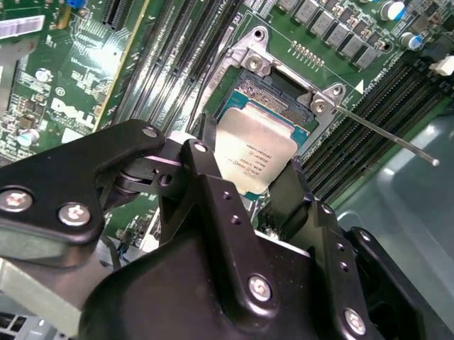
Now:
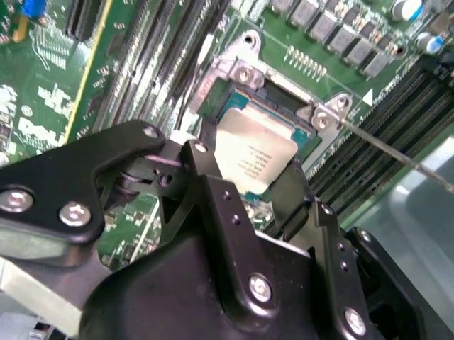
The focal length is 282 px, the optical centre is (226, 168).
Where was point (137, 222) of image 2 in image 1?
[150, 197]
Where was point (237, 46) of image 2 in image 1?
[248, 39]
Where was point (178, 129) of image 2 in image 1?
[194, 113]
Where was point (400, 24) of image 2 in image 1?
[387, 24]
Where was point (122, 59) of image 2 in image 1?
[149, 48]
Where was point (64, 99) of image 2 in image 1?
[94, 81]
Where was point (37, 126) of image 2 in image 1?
[68, 106]
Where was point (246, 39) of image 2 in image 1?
[256, 33]
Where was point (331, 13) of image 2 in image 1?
[329, 12]
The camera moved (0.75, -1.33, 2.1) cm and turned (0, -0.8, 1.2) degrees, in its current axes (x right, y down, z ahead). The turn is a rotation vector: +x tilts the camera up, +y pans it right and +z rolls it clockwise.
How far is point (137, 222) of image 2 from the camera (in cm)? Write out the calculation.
Same point in image 1: (150, 197)
Lens distortion: small
With the camera's turn undone = (150, 197) rotated by (0, 0.8, -1.2) degrees = (155, 198)
Parallax in y = 198 - 222 = -24 px
Pixels from centre = 198 - 168 = 30 px
Depth = (focal length · move down - pixels from centre · move ahead) / parallax = (282 · (-1.33) - 30 · 2.1) / (-24) = (-375.06 - 63) / (-24) = -438.06 / (-24) = 18.3 cm
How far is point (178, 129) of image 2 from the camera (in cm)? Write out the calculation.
Same point in image 1: (194, 113)
Lens distortion: small
With the camera's turn undone = (194, 113) rotated by (0, 0.8, -1.2) degrees = (197, 114)
Parallax in x = 197 - 178 = 19 px
Pixels from centre = 197 - 226 = -29 px
Depth = (focal length · move right - pixels from centre · move ahead) / parallax = (282 · 0.75 - (-29) · 2.1) / 19 = (211.5 - (-60.9)) / 19 = 272.4 / 19 = 14.3 cm
